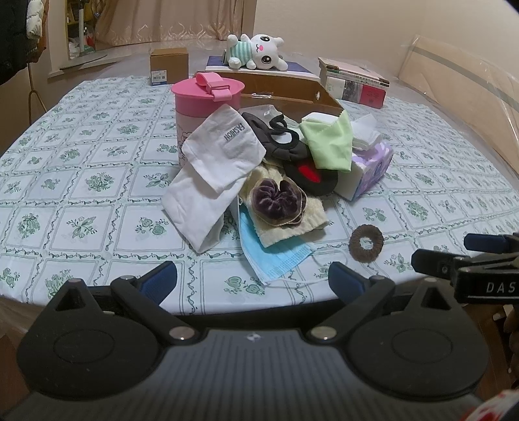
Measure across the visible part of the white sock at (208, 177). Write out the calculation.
Actual size ≈ 14.4 cm
Opposite edges: (180, 232), (241, 117)
Size in pixels = √((241 − 180)² + (232 − 117)²) = 130 px
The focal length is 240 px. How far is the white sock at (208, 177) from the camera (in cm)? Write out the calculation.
Depth = focal length × actual size ÷ size in pixels = 240 × 14.4 ÷ 130 = 26.6 cm
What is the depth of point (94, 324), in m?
0.055
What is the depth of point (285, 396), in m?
0.039
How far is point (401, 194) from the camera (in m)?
0.361
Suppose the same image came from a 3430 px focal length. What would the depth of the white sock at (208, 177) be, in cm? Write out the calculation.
Depth = focal length × actual size ÷ size in pixels = 3430 × 14.4 ÷ 130 = 379.9 cm
